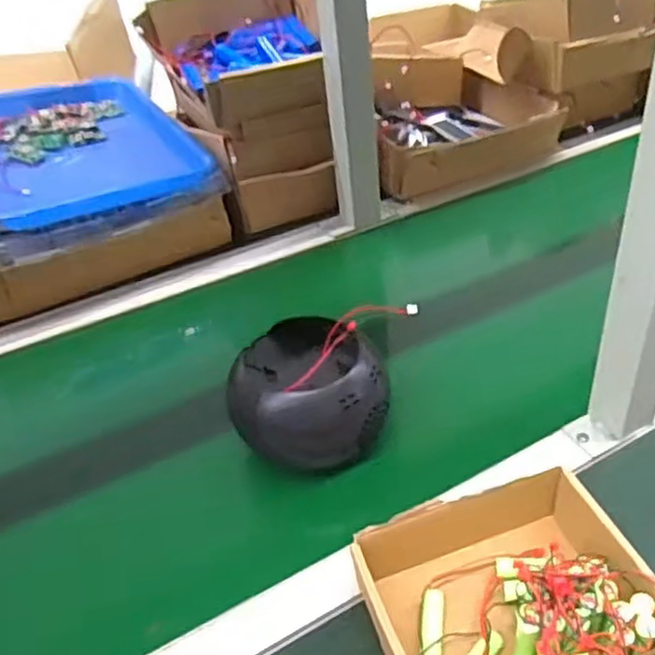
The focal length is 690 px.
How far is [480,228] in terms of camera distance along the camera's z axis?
3.426 feet

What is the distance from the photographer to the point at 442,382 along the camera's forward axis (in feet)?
3.401

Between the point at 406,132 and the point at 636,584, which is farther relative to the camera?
the point at 406,132

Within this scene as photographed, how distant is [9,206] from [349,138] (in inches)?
14.71

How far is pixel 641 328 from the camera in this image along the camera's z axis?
1.606 ft

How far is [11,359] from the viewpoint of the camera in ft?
2.636

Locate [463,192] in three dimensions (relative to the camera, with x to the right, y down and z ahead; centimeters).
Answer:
(19.2, -18.8, 96.9)

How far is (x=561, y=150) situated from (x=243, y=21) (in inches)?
18.96

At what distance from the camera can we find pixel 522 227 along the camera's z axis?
105.5 cm

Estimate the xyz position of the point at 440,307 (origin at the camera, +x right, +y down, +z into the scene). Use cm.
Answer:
(17.3, -3.0, 103.7)

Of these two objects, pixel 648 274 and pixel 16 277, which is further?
pixel 16 277

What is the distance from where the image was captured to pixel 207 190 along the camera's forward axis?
84.6 cm

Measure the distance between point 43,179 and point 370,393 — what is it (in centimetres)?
51.6

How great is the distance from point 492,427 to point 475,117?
1.628 feet

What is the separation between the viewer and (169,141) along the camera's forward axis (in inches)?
35.42

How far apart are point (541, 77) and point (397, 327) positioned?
0.420 metres

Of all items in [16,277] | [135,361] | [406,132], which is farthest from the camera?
[406,132]

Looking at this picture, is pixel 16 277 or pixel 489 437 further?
pixel 489 437

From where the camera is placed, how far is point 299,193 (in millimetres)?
893

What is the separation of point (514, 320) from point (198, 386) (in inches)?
19.66

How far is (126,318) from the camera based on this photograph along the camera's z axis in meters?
0.855

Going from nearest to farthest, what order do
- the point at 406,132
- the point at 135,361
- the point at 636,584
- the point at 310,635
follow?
the point at 636,584
the point at 310,635
the point at 135,361
the point at 406,132

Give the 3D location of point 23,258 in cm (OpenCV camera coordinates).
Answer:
(-30.9, -6.8, 75.3)
